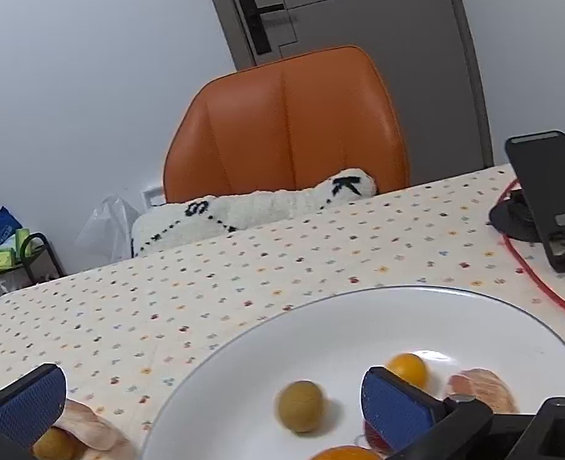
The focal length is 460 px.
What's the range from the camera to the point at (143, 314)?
about 16.1 inches
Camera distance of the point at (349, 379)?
about 9.9 inches
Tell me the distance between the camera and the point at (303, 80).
about 31.4 inches
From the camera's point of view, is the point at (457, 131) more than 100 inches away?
no
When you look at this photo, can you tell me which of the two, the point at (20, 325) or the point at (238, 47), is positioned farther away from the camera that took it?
the point at (238, 47)
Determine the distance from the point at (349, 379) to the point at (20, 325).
about 15.3 inches
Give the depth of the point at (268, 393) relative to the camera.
about 9.8 inches
